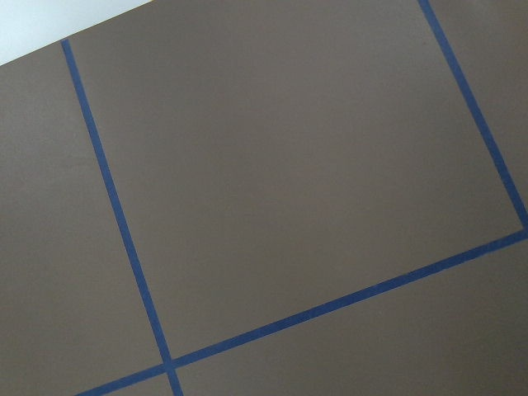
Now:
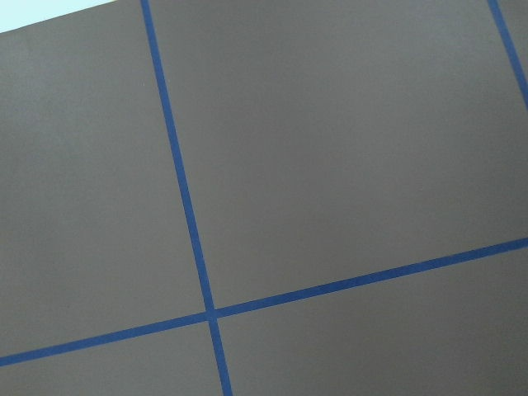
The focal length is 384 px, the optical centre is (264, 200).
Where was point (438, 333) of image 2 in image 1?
[403, 358]
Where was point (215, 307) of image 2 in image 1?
[172, 357]
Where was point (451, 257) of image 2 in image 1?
[408, 276]
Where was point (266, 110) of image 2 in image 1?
[200, 145]
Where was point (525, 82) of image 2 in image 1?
[465, 80]
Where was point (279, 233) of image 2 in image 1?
[228, 272]
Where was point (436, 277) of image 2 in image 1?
[395, 299]
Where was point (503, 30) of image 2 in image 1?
[436, 29]
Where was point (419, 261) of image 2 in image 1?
[375, 285]
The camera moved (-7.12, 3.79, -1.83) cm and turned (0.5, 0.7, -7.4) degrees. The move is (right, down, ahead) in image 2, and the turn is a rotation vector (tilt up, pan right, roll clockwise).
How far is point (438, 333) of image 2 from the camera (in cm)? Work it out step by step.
In image 1: (403, 358)
Lens distortion: small
With the camera's turn undone = (403, 358) rotated by (-0.5, -0.7, 7.4) degrees = (377, 378)
Disparity in x = 377 - 438 = -61 px
Pixels from centre = 377 - 264 = 113 px
Depth = (focal length * move right - pixels from centre * move ahead) / disparity = (384 * (-7.12) - 113 * (-1.83)) / (-61) = (-2734.08 - (-206.79)) / (-61) = -2527.29 / (-61) = 41.4 cm
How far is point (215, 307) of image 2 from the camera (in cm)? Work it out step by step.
In image 1: (172, 357)
Lens distortion: small
With the camera's turn undone = (172, 357) rotated by (-0.5, -0.7, 7.4) degrees = (147, 348)
Disparity in x = 147 - 215 = -68 px
Pixels from centre = 147 - 264 = -117 px
Depth = (focal length * move right - pixels from centre * move ahead) / disparity = (384 * (-7.12) - (-117) * (-1.83)) / (-68) = (-2734.08 - 214.11) / (-68) = -2948.19 / (-68) = 43.4 cm
